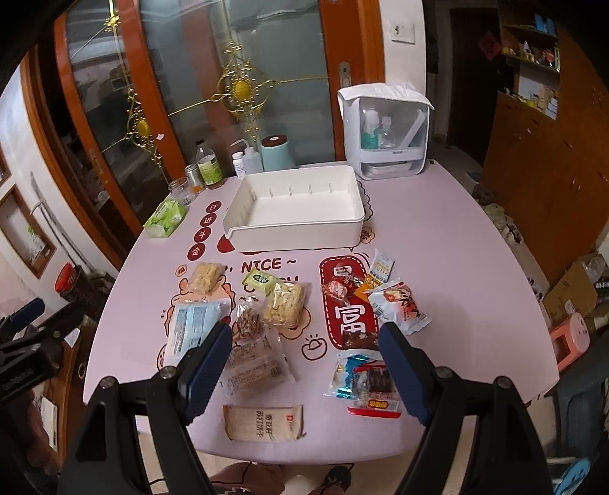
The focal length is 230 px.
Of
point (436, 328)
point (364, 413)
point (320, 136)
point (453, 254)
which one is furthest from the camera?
point (320, 136)

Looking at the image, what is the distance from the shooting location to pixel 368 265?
48.7cm

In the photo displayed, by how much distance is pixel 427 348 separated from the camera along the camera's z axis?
35.1 centimetres

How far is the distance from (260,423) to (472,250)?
0.586m

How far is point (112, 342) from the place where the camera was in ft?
1.378

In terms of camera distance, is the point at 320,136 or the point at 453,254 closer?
the point at 453,254

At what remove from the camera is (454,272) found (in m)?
0.441

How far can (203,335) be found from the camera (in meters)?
0.390

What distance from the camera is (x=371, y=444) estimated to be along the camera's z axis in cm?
26.3

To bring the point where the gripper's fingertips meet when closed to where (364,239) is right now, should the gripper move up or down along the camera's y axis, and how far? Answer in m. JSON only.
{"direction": "up", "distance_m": 0.090}

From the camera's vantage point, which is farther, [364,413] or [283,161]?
[283,161]

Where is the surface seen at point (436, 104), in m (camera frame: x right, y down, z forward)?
(1.849, -2.227, 2.337)

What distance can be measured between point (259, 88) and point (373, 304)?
0.760 m

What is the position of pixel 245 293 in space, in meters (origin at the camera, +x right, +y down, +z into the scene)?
(-0.127, 0.066, 0.479)

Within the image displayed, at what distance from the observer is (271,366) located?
335 mm

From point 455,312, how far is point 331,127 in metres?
0.730

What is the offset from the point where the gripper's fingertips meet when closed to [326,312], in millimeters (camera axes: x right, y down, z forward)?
(37, 58, 298)

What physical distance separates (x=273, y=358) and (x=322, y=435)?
151mm

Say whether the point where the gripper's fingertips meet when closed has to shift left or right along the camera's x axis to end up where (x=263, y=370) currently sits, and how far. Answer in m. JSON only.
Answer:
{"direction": "left", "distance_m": 0.065}

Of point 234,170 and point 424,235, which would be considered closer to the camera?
point 424,235

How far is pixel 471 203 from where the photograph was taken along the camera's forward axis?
585 millimetres

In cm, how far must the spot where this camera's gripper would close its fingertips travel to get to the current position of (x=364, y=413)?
24.8

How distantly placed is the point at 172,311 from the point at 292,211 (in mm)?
409

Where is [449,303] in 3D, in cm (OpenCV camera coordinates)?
(28.8, 8.2, 39.8)

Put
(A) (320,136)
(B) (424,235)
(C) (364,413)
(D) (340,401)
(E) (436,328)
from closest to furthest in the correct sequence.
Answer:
(C) (364,413)
(D) (340,401)
(E) (436,328)
(B) (424,235)
(A) (320,136)

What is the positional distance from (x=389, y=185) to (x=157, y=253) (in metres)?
0.755

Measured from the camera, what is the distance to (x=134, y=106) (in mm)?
587
